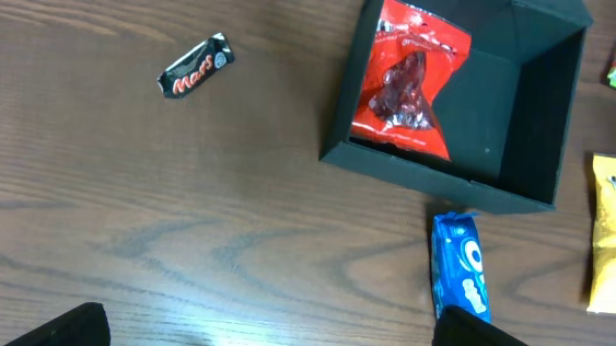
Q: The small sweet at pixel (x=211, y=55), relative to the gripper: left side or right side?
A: Left
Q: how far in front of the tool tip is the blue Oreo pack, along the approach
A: Approximately 205 mm
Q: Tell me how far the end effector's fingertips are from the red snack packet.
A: Approximately 338 mm
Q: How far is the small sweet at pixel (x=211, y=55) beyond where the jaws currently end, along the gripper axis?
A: Approximately 307 mm
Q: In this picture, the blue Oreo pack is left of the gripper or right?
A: Right
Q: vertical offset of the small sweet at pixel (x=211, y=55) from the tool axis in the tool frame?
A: 44 mm up
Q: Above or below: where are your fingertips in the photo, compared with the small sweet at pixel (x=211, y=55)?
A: Below
